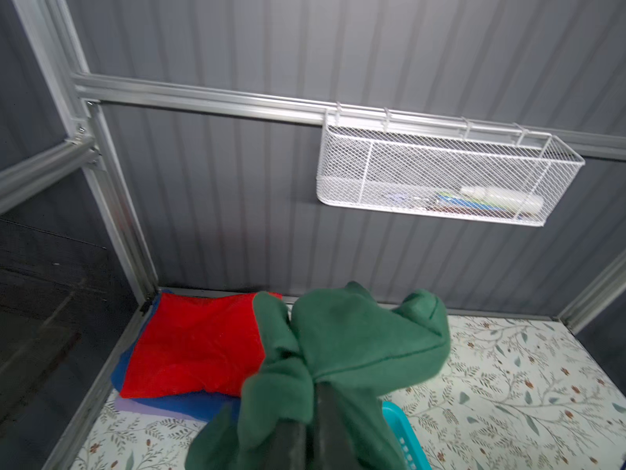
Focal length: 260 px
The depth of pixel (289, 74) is 43.5 centimetres.
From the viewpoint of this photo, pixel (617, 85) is 45.0 centimetres away.
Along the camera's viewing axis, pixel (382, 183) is 43.6 centimetres out.
